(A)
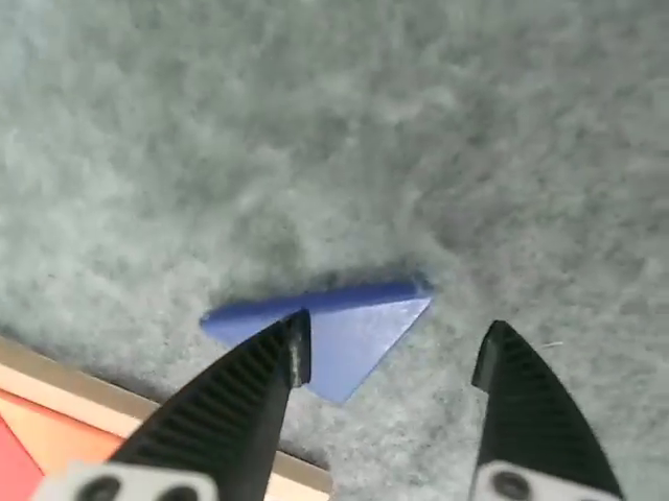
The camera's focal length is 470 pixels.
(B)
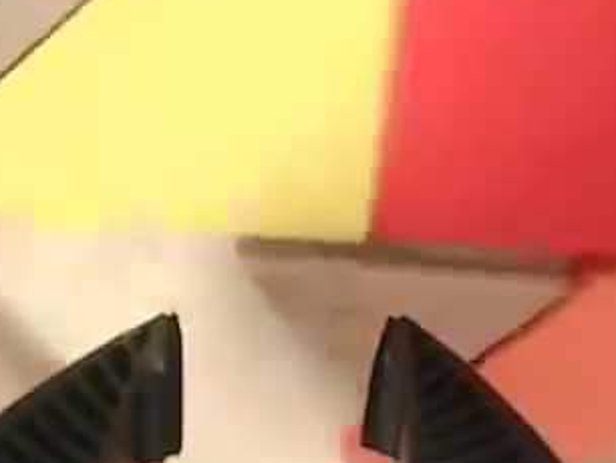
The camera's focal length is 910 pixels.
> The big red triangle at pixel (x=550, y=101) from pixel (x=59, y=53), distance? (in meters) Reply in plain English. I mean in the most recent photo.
0.071m
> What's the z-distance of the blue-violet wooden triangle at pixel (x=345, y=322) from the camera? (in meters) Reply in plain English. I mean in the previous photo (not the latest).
0.130m.
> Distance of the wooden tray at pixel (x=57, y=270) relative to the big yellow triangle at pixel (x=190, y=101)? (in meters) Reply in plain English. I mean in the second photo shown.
0.035m
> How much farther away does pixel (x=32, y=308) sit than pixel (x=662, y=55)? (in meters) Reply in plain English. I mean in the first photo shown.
0.051m behind.
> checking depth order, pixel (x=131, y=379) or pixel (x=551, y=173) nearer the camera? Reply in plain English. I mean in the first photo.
That would be pixel (x=551, y=173).
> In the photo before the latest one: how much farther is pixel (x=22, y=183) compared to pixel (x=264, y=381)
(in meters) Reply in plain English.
Close to 0.029m.
